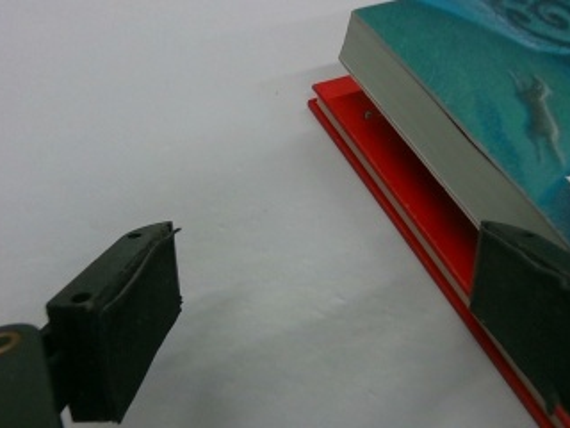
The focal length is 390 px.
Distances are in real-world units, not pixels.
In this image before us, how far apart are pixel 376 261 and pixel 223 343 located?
0.056 m

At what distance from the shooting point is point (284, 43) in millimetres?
190

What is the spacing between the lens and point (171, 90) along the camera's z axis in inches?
6.56

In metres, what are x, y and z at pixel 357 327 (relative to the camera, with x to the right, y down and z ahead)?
(0.022, 0.035, 0.118)

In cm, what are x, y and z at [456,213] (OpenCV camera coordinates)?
(5.8, 0.0, 12.9)

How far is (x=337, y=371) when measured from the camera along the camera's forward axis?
0.365 ft

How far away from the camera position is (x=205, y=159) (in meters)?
0.148

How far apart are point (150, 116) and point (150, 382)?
10.1cm

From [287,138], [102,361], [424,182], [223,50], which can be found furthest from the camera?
[223,50]

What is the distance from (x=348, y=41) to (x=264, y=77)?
1.99 inches

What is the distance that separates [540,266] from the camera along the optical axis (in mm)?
68

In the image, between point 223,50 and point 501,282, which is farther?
point 223,50

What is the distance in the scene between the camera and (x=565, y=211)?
0.300ft

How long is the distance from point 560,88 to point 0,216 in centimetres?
18.4

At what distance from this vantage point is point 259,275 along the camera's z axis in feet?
0.412

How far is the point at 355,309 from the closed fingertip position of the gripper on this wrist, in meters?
0.026

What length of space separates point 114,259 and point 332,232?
0.079 meters

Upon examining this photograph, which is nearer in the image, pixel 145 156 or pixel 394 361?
pixel 394 361

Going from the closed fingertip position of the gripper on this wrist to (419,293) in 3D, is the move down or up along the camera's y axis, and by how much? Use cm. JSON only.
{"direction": "down", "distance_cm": 1.8}

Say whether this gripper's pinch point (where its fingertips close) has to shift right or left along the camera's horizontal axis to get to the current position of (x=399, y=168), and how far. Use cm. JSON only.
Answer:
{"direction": "right", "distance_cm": 2.8}

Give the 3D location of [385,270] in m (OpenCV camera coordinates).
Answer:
(0.034, 0.019, 0.129)

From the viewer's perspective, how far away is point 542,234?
0.301ft

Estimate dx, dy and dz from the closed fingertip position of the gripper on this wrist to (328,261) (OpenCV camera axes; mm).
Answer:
(2, 8, 16)

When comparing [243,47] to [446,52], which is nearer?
[446,52]

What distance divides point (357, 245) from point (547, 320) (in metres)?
0.071

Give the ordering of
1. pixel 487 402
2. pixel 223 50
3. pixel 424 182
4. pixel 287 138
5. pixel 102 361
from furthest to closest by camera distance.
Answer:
1. pixel 223 50
2. pixel 287 138
3. pixel 424 182
4. pixel 487 402
5. pixel 102 361

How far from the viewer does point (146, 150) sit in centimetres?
14.9
